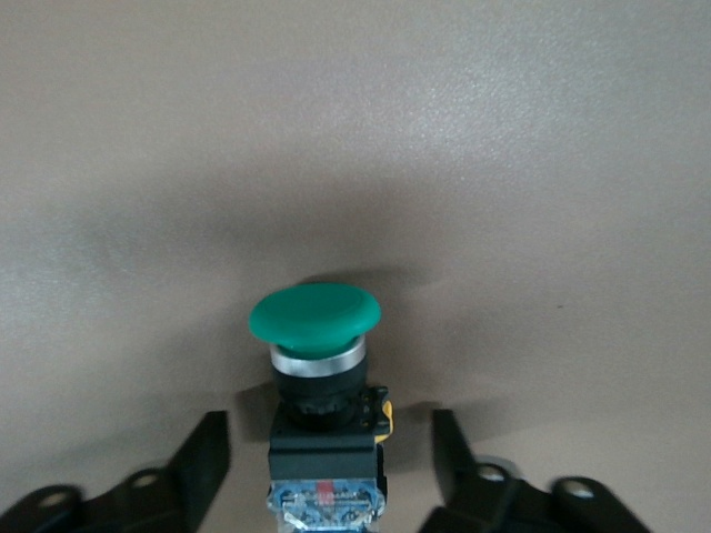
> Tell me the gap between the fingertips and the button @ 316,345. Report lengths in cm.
approximately 5.9 centimeters
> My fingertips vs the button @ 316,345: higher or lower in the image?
lower
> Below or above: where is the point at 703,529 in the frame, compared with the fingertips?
below
